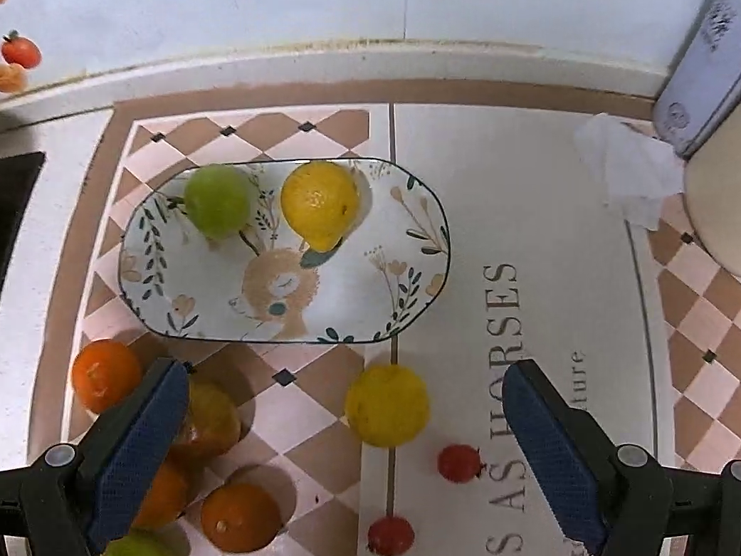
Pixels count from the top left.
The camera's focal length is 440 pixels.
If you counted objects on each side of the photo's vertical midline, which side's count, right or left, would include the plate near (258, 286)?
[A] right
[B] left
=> [B] left
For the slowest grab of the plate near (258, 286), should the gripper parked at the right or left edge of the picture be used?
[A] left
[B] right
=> [B] right
